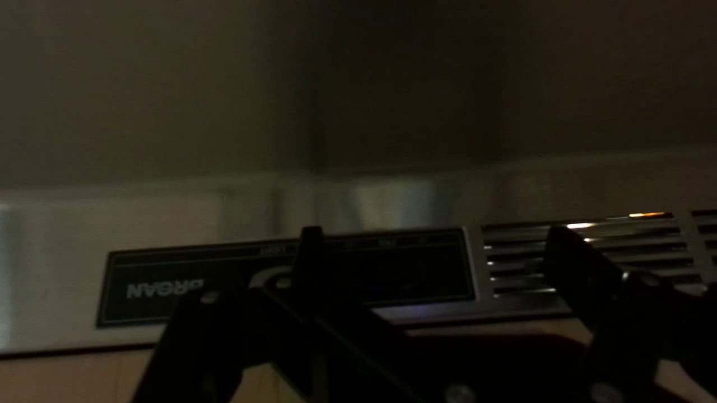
How far apart are the point at (701, 134) and the point at (72, 170) in real space, point to point (mm)? Return JSON.
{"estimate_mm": 262}

closer to camera: the point at (299, 16) or the point at (79, 323)? Return JSON.
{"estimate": "point at (299, 16)"}

Estimate the real-world distance between the point at (109, 257) and the point at (114, 311). Use mm. Return JSON.
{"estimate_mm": 22}

How far is the point at (103, 157) to the point at (299, 16) (mm)? Return JSON.
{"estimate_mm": 98}

What's the depth to the point at (72, 170) (mm)? Return JSON.
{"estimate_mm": 166}

the depth at the point at (103, 157) (mm)? Return JSON.
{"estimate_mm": 162}

What's the distance from my viewpoint to the point at (701, 134) (mm)? Return JSON.
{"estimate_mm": 174}

